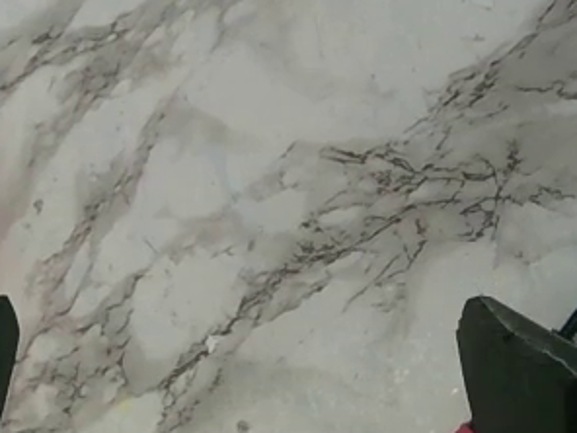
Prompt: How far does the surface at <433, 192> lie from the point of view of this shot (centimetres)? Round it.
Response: about 28 centimetres

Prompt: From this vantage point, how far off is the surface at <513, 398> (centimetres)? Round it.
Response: about 12 centimetres

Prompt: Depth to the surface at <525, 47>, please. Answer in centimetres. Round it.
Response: about 27 centimetres

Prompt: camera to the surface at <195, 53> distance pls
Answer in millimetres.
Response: about 352 millimetres

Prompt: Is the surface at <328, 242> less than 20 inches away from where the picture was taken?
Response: yes

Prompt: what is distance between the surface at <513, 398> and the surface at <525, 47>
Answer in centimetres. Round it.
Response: about 18 centimetres

